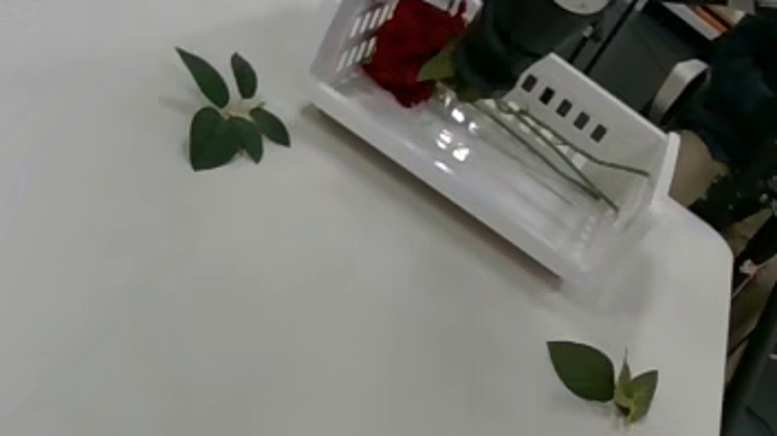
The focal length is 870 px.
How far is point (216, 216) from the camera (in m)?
0.654
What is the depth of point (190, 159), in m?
0.685
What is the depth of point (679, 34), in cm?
524.7
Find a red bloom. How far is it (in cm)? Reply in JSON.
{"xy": [399, 53], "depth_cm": 91.0}
